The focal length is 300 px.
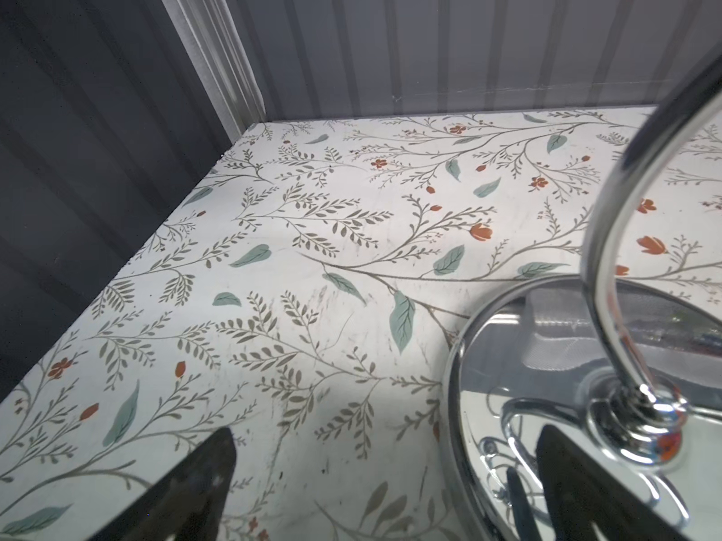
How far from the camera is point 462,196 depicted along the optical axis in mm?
244

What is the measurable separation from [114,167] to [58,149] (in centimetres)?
4.0

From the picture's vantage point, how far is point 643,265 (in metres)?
0.17

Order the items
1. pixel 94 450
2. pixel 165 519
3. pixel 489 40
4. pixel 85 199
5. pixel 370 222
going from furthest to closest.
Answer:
pixel 489 40, pixel 85 199, pixel 370 222, pixel 94 450, pixel 165 519

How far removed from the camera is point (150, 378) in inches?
7.59

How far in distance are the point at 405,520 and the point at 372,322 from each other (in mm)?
92

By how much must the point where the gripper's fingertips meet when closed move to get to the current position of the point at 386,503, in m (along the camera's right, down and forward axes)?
(0.004, 0.042, 0.035)

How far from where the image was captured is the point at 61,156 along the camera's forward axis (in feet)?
0.86

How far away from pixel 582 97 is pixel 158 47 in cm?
46.3

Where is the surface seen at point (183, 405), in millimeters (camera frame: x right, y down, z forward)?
(-98, 70, 177)

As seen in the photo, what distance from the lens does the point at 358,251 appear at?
8.96 inches

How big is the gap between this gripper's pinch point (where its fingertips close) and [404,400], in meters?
0.06

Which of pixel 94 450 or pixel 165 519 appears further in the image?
pixel 94 450

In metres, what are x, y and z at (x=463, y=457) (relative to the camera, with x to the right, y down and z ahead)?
(0.044, 0.073, 0.124)

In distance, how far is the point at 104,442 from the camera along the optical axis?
0.17 metres

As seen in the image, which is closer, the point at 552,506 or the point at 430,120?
the point at 552,506

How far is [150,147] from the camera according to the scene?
32.8cm

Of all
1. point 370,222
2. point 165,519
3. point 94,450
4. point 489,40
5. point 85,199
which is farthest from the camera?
point 489,40

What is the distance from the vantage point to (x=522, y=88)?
34.0 centimetres

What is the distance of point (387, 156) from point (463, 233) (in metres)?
0.13

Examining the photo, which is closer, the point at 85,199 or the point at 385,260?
the point at 385,260

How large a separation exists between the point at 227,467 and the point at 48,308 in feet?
0.86

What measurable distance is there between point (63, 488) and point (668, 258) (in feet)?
1.16

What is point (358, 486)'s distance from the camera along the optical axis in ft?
0.44

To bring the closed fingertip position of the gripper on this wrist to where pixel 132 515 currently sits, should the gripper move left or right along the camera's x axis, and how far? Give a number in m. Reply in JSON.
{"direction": "left", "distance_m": 0.054}

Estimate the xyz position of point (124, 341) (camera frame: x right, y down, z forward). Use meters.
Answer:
(-0.155, 0.044, 0.214)

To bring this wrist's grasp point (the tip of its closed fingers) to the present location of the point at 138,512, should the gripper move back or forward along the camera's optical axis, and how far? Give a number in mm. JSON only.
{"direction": "back", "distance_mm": 27}
